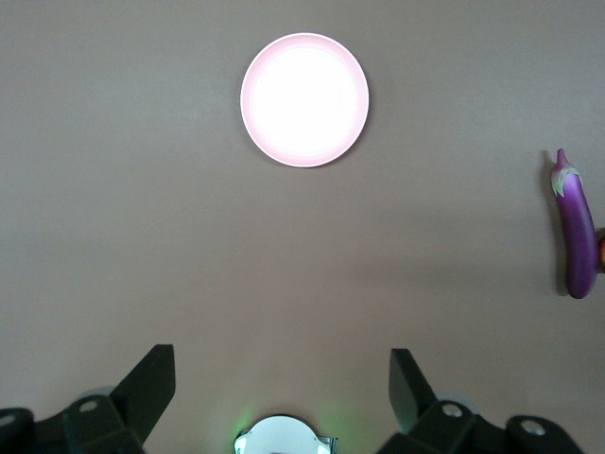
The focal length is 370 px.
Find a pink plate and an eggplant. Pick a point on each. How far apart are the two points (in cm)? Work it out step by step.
Pink plate: at (305, 98), depth ≈ 58.0 cm
Eggplant: at (582, 265), depth ≈ 59.0 cm
Gap in the image plane ≈ 52.3 cm
Depth gap = 59.0 - 58.0 = 1.0 cm
Total distance = √(gap in the image plane² + depth gap²) = √(52.3² + 1.0²) = 52.3 cm
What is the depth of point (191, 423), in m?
0.729
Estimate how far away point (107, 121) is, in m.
0.610
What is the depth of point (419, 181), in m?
0.603
